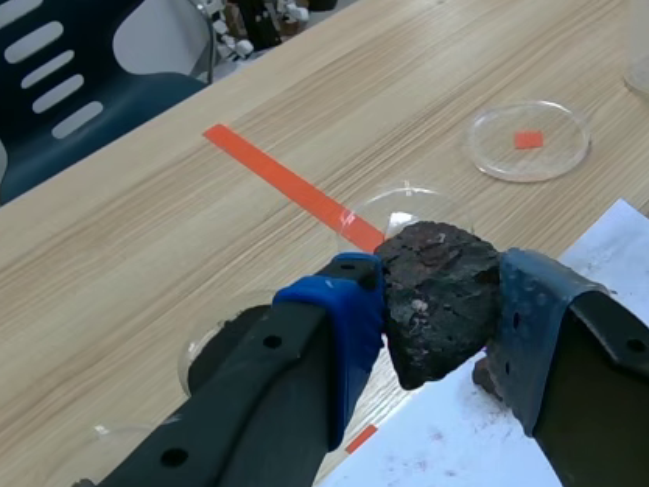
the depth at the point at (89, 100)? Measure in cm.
121.9 cm
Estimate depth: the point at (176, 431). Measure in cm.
7.8 cm
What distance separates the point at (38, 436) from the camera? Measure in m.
0.367 m
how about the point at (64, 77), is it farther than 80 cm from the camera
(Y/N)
Y
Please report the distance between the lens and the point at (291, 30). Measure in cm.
217.9 cm
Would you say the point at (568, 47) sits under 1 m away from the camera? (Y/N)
Y
